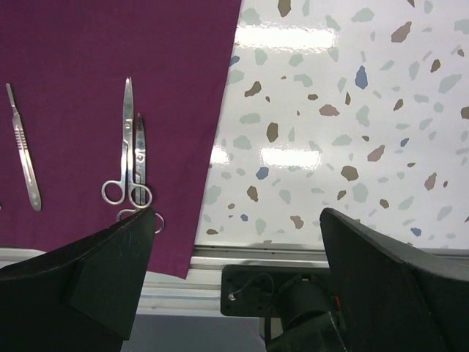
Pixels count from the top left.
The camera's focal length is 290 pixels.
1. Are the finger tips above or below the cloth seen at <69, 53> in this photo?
Below
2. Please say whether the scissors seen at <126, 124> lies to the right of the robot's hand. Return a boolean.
False
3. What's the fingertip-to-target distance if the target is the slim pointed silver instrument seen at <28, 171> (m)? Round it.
0.28m
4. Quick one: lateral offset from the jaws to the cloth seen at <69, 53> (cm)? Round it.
Left 16cm
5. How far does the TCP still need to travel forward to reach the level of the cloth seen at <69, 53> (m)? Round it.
0.19m
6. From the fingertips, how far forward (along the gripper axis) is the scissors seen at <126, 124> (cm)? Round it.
15cm
